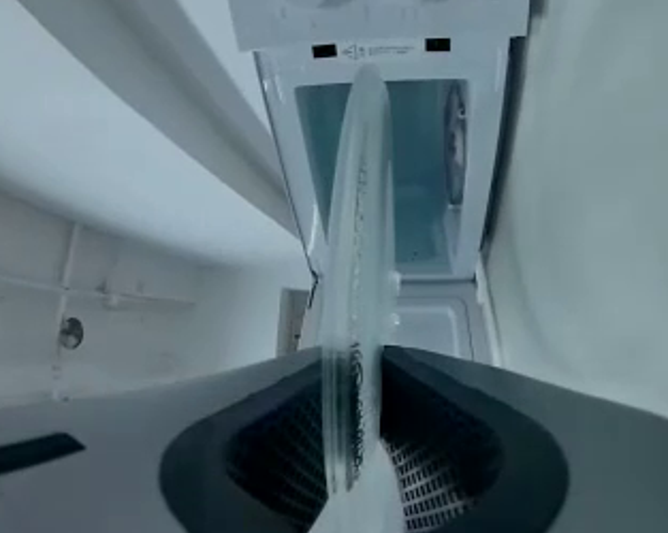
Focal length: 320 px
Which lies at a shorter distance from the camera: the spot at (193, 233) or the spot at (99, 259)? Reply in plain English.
That's the spot at (193, 233).
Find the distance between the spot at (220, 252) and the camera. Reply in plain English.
Around 8.3 ft.
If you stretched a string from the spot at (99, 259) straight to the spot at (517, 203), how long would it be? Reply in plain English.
Close to 9.3 ft.
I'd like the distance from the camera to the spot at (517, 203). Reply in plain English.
Approximately 1.0 ft.
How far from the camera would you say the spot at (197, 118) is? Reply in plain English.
I'd estimate 2.8 ft.
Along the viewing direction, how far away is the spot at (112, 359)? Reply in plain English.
Looks like 8.7 ft.
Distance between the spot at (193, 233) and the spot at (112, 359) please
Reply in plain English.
Just about 5.6 ft.
